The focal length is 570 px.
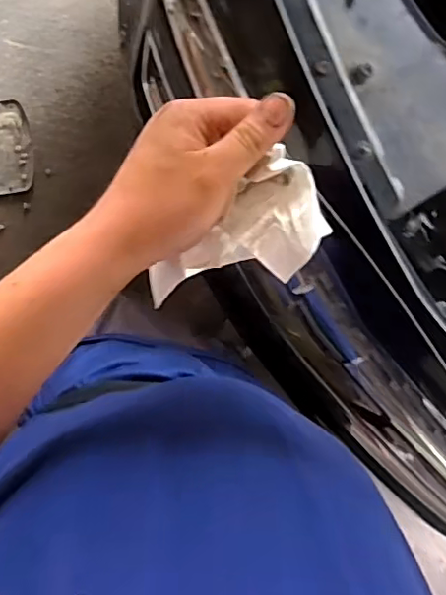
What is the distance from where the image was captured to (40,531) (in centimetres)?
29.7

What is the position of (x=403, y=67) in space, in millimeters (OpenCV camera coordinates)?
(188, -244, 581)

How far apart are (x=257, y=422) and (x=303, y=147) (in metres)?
0.387

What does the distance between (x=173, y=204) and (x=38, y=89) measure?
52.11 inches

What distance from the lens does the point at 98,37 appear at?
141.4cm

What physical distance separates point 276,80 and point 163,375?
37.6 centimetres

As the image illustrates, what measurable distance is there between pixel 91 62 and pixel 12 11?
0.852ft

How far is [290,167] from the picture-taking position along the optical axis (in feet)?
1.129

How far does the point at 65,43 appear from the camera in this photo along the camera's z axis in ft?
4.627

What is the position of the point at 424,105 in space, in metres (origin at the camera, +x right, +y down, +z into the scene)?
(0.212, -0.206, 0.593)

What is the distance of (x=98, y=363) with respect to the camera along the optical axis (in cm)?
61.9

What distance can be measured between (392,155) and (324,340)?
22.9 centimetres

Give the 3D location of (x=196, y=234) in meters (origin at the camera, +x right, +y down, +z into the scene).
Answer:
(-0.017, -0.040, 0.344)

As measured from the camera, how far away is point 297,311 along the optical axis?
0.696 meters

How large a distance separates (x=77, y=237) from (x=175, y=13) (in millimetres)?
414

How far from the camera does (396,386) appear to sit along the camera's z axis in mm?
688

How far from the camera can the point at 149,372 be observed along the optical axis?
1.970ft

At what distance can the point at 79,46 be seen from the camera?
4.634 feet
